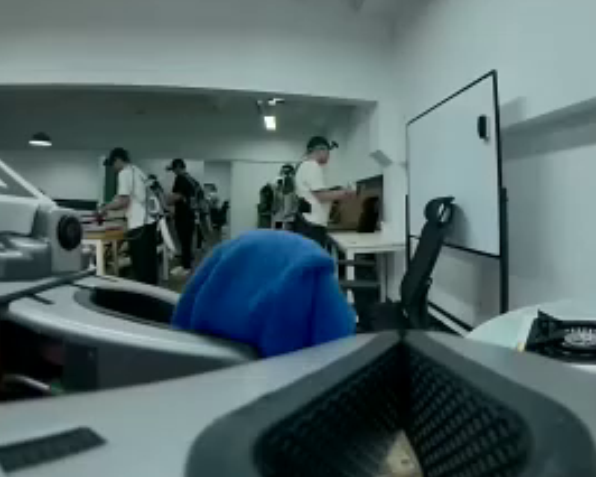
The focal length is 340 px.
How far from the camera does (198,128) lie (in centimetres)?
493.5

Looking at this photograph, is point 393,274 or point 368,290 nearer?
point 368,290

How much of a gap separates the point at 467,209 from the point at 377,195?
6.772 feet

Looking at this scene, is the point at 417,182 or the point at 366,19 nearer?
the point at 417,182

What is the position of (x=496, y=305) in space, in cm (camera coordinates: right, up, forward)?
(112.5, -44.6, 178.6)

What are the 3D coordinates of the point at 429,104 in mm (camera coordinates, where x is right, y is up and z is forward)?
(962, 1010, 2284)

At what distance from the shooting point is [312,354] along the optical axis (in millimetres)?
104

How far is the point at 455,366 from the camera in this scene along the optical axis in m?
0.085

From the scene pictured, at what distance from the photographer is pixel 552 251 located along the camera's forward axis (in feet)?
4.318

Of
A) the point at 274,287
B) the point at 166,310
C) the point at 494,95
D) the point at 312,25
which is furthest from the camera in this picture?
the point at 312,25

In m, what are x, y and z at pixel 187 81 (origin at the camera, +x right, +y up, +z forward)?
(-1.081, 1.369, 2.976)

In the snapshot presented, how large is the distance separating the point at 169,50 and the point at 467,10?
8.752 feet

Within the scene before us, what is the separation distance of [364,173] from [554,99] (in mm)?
3009

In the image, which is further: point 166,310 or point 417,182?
point 417,182

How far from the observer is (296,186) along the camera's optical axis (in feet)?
10.964

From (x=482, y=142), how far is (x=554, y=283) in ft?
2.557

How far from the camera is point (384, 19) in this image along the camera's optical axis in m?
2.976

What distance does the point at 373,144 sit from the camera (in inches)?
127.18

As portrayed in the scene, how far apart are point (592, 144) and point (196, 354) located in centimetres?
154.5

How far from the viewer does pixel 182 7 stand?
2.902 m

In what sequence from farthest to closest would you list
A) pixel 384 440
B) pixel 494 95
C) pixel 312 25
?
1. pixel 312 25
2. pixel 494 95
3. pixel 384 440

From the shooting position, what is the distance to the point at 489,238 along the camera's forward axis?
138.6 cm

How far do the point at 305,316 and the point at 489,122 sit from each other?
1523 mm
